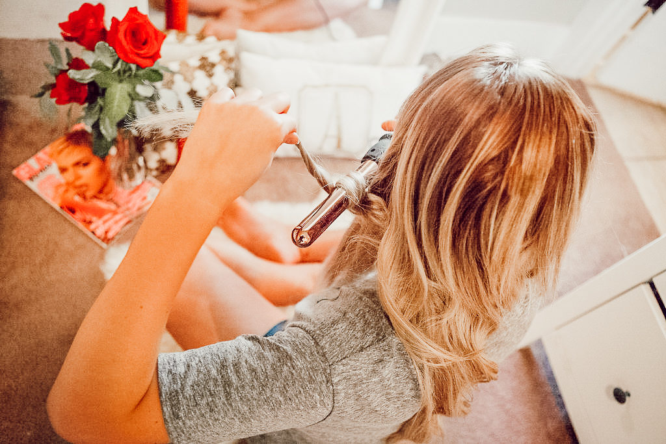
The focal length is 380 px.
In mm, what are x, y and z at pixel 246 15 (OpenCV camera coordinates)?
(-257, -614, 1119)

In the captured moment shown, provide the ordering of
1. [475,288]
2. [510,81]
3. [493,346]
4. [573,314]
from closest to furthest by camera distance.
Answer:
1. [510,81]
2. [475,288]
3. [493,346]
4. [573,314]

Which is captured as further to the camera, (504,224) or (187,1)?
(187,1)

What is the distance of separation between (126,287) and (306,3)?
106 centimetres

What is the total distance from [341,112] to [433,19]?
41 centimetres

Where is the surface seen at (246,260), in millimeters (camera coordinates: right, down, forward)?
(-194, 86, 839)

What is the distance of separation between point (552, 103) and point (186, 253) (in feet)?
1.35

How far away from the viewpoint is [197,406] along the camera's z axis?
1.26ft

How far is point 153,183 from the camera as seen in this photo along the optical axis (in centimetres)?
106

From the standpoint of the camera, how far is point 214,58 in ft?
3.37

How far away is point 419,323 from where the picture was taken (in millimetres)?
449

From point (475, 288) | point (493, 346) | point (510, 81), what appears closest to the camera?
point (510, 81)

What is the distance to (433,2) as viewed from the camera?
1119mm

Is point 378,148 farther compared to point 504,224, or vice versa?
point 378,148

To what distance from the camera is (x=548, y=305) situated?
3.36 ft

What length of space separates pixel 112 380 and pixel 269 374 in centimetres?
16

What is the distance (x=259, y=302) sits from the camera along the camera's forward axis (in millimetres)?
734

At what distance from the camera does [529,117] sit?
355mm

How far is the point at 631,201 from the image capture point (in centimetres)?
139

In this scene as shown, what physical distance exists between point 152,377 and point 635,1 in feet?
6.61

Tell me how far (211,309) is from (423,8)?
1061mm

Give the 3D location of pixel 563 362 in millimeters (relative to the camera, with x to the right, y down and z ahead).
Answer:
(595, 363, 970)

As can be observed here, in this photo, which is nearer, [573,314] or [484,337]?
[484,337]
